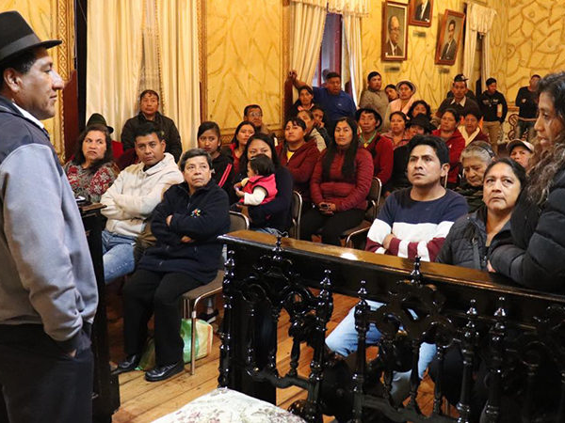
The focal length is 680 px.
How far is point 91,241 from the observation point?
288cm

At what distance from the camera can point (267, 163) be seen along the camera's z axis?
466 centimetres

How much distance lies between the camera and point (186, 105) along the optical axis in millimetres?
6900

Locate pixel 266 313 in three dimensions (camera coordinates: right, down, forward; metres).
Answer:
(-0.05, 0.32, 2.14)

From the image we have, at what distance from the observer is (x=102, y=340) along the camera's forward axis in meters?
2.93

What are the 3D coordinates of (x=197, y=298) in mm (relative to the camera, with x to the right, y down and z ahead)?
(-441, 450, 3512)

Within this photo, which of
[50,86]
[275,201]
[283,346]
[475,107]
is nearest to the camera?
[50,86]

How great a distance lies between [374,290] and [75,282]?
2.64 feet

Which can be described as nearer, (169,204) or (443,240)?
(443,240)

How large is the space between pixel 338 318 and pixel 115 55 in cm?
340

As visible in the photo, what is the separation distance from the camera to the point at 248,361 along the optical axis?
2096 mm

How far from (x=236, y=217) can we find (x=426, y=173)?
4.15ft

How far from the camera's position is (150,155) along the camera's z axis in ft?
13.9

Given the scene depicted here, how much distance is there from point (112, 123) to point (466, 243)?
14.2ft

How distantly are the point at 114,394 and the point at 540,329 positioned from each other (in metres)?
2.16

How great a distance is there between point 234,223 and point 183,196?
350 millimetres

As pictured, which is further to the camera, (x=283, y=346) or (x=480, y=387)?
(x=283, y=346)

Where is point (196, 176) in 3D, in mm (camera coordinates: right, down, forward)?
(-481, -197, 3796)

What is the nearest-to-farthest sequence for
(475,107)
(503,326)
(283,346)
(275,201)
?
(503,326)
(283,346)
(275,201)
(475,107)

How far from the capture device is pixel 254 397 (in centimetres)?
215

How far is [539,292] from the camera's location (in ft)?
5.17

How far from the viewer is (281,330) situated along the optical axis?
4.16m

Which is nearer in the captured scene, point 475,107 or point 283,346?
point 283,346
